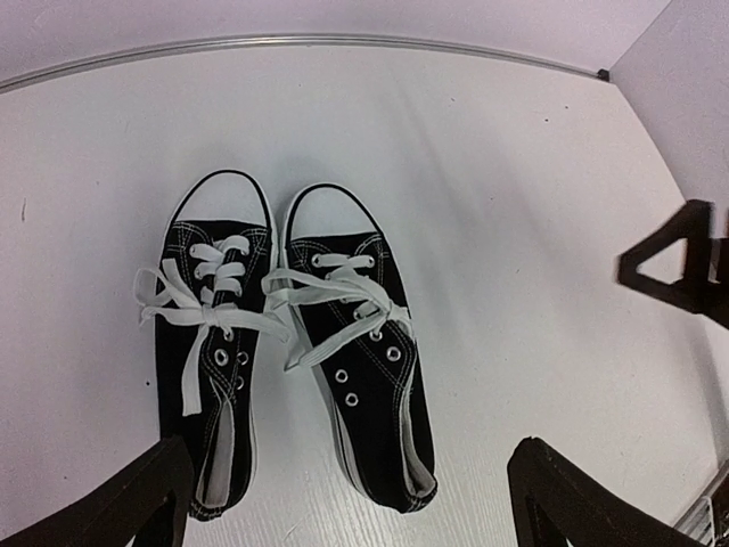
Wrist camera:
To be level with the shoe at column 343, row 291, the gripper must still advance 5.9 inches.
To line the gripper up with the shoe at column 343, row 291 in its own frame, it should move 0.3 inches to the left and 1.2 inches down.
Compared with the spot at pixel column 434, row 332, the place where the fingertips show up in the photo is lower.
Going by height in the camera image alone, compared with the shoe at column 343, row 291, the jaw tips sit lower.
